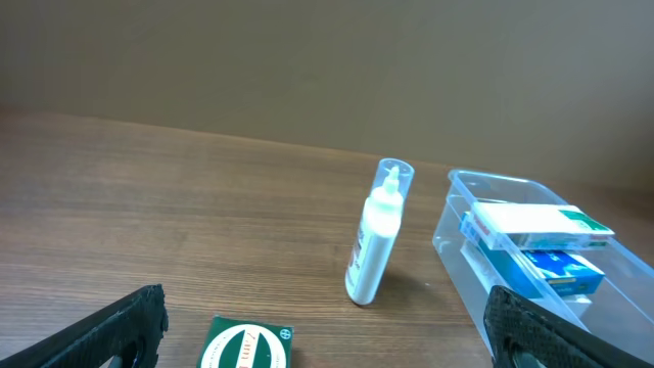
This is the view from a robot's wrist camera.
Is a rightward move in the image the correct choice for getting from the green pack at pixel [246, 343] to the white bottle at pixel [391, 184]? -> yes
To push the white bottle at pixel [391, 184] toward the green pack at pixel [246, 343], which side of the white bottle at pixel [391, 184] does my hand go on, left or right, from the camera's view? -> right
